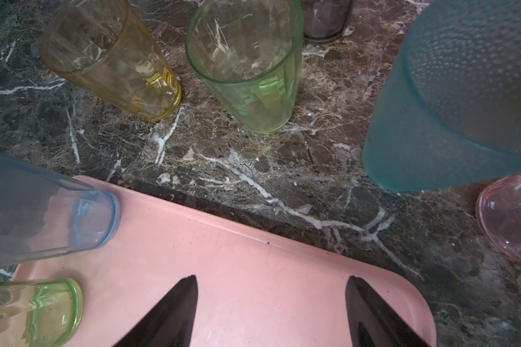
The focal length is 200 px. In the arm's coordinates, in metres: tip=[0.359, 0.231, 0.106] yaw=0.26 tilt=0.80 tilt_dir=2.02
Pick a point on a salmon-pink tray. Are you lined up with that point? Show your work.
Salmon-pink tray: at (273, 282)
Where the gripper would land if lowered straight down: (286, 268)
Offset right in the image ≈ -0.012 m
Offset up in the image ≈ -0.011 m
Image right, in the arm's axes = (cos(yaw), sin(yaw)) = (cos(0.26), sin(0.26)) = (0.966, 0.257)
Image up, in the arm's axes = (-sin(yaw), cos(yaw)) = (-0.257, 0.966)
Move = offset right × image right + offset up × image up = -0.012 × (0.966, 0.257) + (-0.011) × (-0.257, 0.966) = (-0.009, -0.014) m
Target = tip + move = (0.359, 0.231) + (-0.009, -0.014) = (0.350, 0.217) m
Length of the move = √((-0.009)² + (-0.014)²) = 0.017 m
Lined up (within 0.02 m)? 0.017 < 0.02, so yes
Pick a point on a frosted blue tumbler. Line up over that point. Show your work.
Frosted blue tumbler: at (49, 216)
Where the gripper would land if lowered straight down: (286, 268)
Offset right in the image ≈ -0.174 m
Offset up in the image ≈ 0.039 m
Image right, in the arm's axes = (cos(yaw), sin(yaw)) = (cos(0.26), sin(0.26)) = (0.966, 0.257)
Image up, in the arm's axes = (-sin(yaw), cos(yaw)) = (-0.257, 0.966)
Move = offset right × image right + offset up × image up = -0.174 × (0.966, 0.257) + 0.039 × (-0.257, 0.966) = (-0.178, -0.007) m
Target = tip + move = (0.359, 0.231) + (-0.178, -0.007) = (0.181, 0.224) m
Length of the move = √((-0.178)² + (-0.007)²) = 0.178 m
Lined up before the move (within 0.02 m)? 0.178 ≥ 0.02, so no
